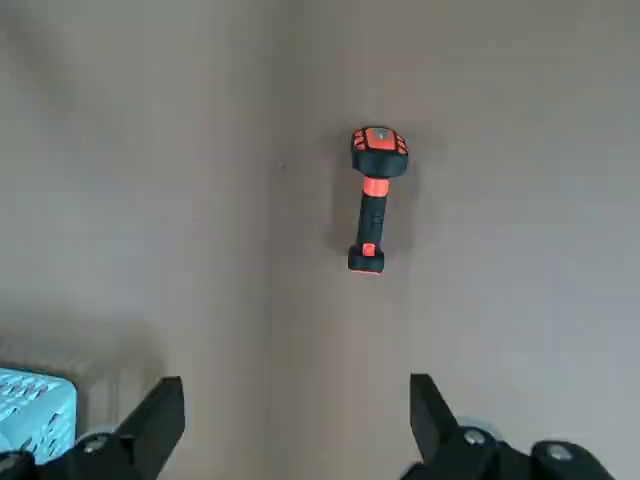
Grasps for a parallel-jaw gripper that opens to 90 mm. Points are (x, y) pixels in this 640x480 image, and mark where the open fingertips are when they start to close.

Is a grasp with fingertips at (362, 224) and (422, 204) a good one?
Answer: No

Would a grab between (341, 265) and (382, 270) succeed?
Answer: No

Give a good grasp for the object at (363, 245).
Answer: [[353, 197], [393, 199]]

